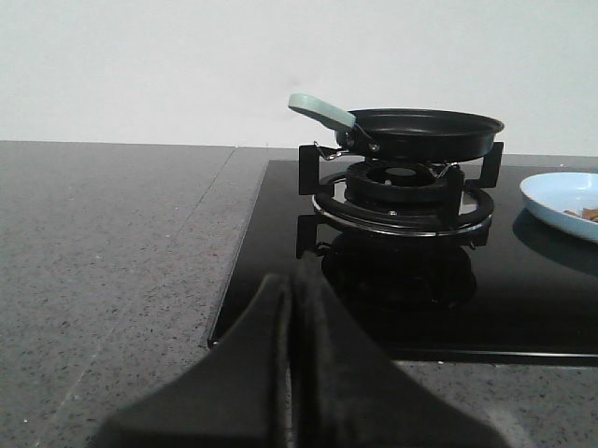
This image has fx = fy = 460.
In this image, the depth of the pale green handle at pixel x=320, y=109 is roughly 0.361 metres.
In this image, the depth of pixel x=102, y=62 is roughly 0.694 metres.
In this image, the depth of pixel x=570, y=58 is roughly 0.682 metres.
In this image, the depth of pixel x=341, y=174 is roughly 0.514 metres.
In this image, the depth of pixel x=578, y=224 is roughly 0.386 metres.
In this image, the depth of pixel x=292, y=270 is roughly 0.337 metres.
